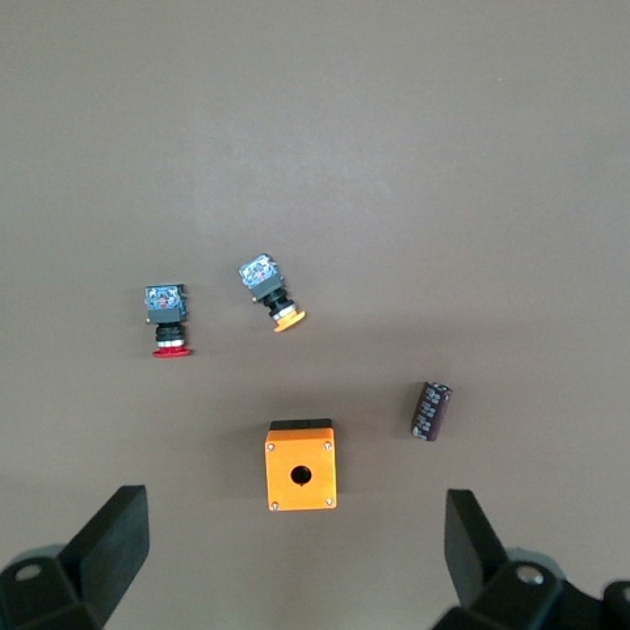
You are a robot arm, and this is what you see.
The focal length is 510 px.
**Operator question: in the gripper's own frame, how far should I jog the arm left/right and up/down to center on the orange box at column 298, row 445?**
left by 0.9 inches; down by 4.5 inches

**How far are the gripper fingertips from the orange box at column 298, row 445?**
14.6 inches

